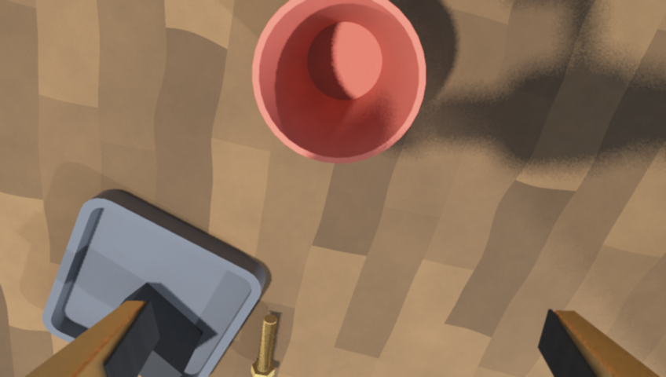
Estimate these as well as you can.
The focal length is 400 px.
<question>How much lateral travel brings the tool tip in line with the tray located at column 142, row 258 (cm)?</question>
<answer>Left 17.1 cm.</answer>
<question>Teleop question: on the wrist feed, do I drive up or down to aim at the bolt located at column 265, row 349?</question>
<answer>Down.</answer>
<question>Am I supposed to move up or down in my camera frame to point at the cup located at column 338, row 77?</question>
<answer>Up.</answer>
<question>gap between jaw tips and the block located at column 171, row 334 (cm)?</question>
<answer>27.6 cm.</answer>
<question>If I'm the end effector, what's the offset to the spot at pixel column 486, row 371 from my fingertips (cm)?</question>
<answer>Right 13.1 cm / down 22.4 cm / forward 18.2 cm.</answer>
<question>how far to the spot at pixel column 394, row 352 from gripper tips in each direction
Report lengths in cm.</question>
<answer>Right 4.6 cm / down 20.6 cm / forward 18.4 cm.</answer>
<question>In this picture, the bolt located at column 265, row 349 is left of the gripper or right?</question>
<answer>Left.</answer>
